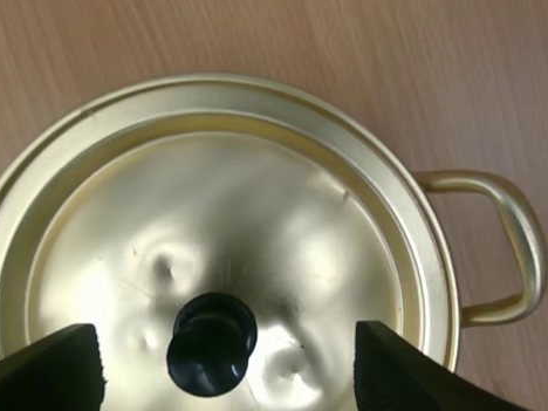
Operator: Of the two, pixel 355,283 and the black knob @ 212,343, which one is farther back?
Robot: pixel 355,283
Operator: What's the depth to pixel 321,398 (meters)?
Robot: about 0.163 m
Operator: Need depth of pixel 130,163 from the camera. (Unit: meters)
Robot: about 0.166 m
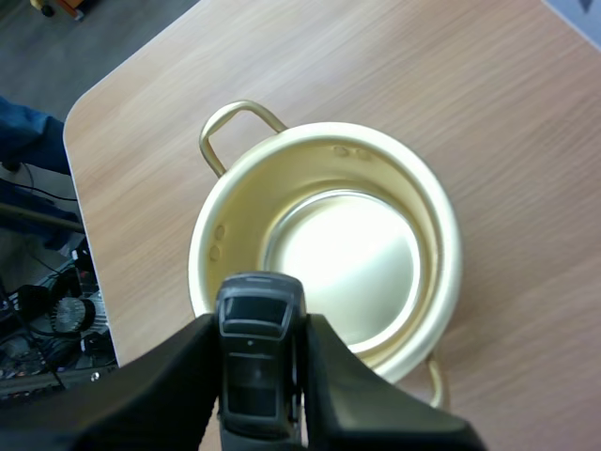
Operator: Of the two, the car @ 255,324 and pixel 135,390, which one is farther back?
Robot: the car @ 255,324
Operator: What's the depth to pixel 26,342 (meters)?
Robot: about 1.055 m
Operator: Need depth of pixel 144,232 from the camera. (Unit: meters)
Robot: about 0.353 m
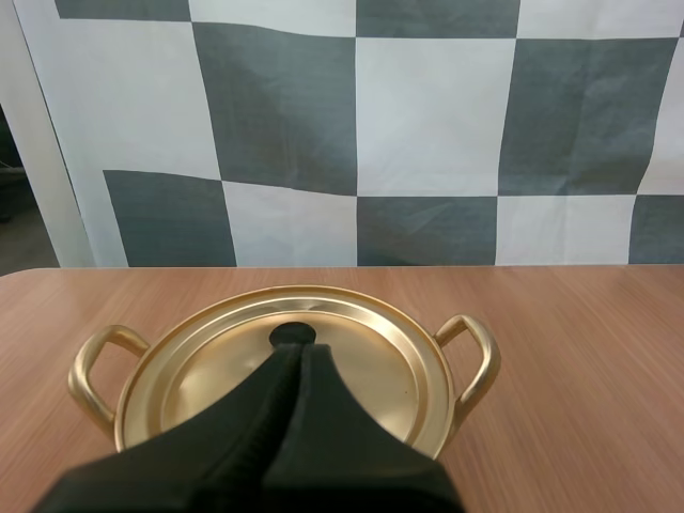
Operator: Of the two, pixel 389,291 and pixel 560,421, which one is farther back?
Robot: pixel 389,291
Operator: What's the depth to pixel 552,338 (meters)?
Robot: about 0.358 m
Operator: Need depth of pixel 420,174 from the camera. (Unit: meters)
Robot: about 0.447 m
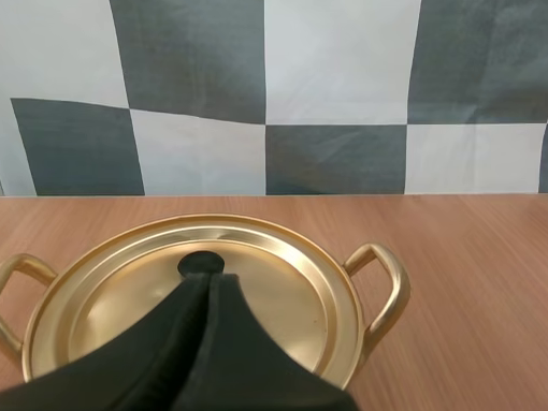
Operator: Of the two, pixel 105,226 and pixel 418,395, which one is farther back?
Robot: pixel 105,226
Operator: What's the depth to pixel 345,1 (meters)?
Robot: about 0.411 m
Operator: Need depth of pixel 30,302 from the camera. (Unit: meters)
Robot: about 0.320 m
